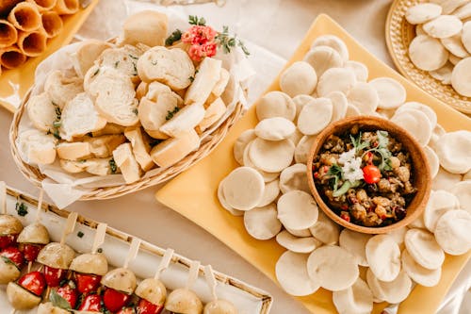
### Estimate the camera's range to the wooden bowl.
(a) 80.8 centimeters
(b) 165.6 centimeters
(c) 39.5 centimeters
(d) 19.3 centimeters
(a)

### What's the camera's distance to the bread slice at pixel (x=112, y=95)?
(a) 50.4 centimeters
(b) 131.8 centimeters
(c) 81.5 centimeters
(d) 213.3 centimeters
(c)

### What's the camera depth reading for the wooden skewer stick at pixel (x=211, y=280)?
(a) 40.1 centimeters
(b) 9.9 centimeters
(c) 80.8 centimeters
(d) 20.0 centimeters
(c)

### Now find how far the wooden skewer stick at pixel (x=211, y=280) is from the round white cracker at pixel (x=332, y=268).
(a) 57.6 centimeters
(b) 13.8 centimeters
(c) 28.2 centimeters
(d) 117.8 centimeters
(b)

